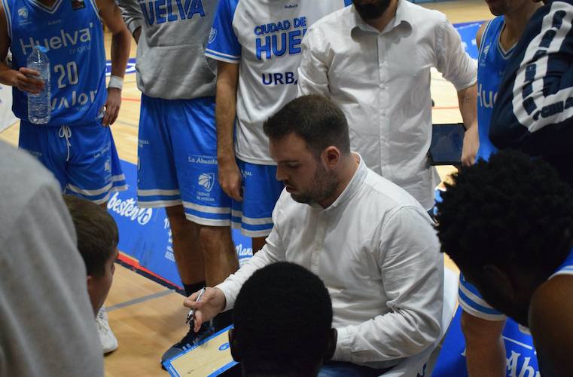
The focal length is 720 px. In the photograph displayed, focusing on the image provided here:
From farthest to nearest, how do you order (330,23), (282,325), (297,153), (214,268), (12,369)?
(214,268), (330,23), (297,153), (282,325), (12,369)

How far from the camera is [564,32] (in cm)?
182

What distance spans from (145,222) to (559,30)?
3.44m

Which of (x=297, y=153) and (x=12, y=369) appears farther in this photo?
(x=297, y=153)

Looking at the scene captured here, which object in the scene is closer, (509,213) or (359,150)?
(509,213)

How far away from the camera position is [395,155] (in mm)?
2994

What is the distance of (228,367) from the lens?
2.44 metres

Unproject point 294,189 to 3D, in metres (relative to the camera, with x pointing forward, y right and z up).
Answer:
(2.43, 0.03, 0.00)

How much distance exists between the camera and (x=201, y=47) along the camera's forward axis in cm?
339

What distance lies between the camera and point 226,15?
319 cm

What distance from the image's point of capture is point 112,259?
1.72 metres

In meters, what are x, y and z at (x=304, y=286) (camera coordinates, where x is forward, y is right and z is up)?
(1.70, 0.04, -0.23)

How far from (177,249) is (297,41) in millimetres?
1302

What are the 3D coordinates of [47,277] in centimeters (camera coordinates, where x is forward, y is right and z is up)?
(94, -31, -11)

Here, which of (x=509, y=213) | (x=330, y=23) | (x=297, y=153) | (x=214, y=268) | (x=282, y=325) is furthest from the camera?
(x=214, y=268)

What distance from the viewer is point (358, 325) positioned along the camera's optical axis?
2.29 metres

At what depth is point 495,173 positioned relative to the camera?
147 cm

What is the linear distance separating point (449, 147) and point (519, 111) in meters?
1.30

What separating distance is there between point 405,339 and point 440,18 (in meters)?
1.39

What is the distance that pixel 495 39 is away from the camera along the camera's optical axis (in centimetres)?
244

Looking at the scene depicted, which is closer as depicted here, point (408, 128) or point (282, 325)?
point (282, 325)

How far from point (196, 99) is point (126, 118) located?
5.26m

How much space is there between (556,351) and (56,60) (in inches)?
118
